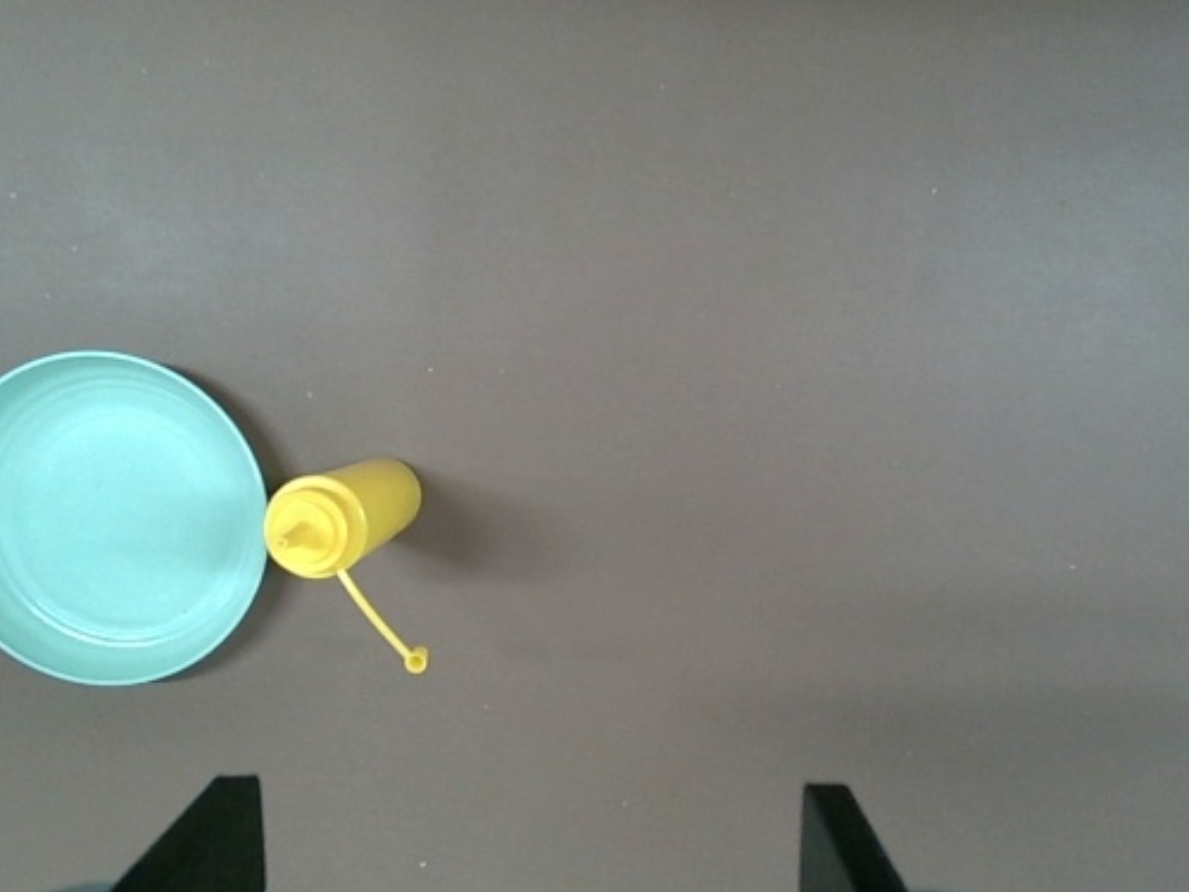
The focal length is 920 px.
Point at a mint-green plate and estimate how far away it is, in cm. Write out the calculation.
Position in the image: (101, 498)
Endpoints: (98, 353), (98, 683)
Size in pixels = 683 − 353 = 330 px
True size ≈ 19.6 cm
Depth = focal length × true size / size in pixels = 920 × 19.6 / 330 = 54.6 cm
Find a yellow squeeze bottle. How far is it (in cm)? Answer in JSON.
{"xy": [334, 517], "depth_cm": 41.6}
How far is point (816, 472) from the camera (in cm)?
55.6
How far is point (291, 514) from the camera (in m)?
0.410
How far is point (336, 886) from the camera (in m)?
0.583
